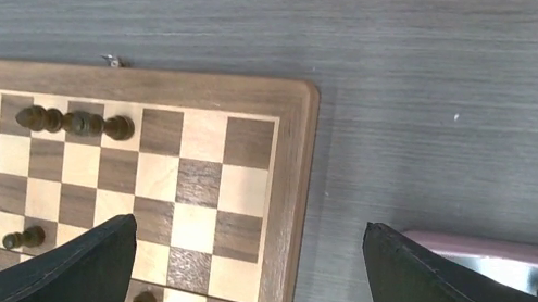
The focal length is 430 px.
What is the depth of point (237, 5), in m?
0.290
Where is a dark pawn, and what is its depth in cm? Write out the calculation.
Location: (33, 236)
Edge pixels: (3, 244), (45, 233)
Apparent size = √((45 - 3)² + (244 - 233)²) = 43 px
Real size ≈ 2.9 cm
Distance from the camera = focal length · real size / apparent size = 430 · 2.9 / 43 = 29.0 cm
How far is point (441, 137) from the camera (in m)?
0.258
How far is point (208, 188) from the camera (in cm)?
27.5
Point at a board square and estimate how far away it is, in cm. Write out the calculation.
Location: (248, 136)
Edge pixels: (245, 166), (251, 120)
Apparent size = √((251 - 245)² + (166 - 120)²) = 46 px
Real size ≈ 2.9 cm
Distance from the camera = focal length · real size / apparent size = 430 · 2.9 / 46 = 27.1 cm
